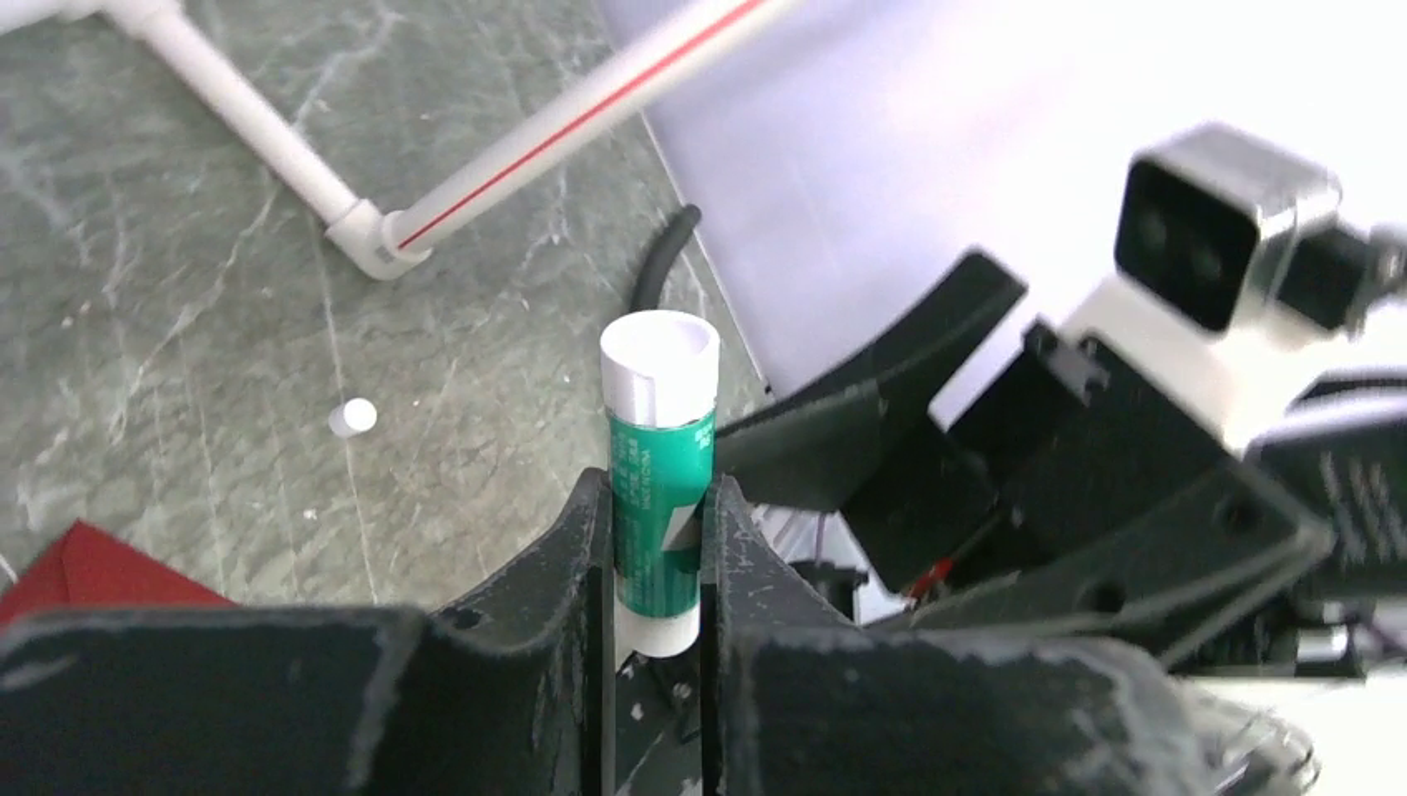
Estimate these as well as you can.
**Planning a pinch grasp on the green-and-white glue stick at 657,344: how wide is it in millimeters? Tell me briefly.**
My estimate is 17 millimetres.

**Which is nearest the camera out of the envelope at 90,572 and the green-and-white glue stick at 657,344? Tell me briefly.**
The green-and-white glue stick is closest.

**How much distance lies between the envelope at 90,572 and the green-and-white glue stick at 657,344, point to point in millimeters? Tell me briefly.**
roughly 351 millimetres

